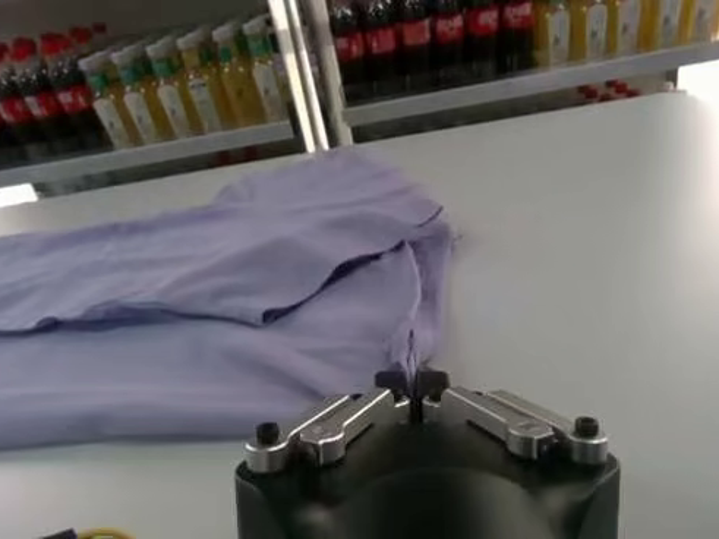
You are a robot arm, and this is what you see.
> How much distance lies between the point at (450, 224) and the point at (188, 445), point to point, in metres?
0.230
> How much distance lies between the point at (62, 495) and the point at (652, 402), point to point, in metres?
0.266
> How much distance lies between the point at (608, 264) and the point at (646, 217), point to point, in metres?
0.067
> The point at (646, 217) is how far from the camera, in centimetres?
32.2
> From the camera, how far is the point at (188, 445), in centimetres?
23.8
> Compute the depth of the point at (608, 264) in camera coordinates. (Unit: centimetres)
28.7
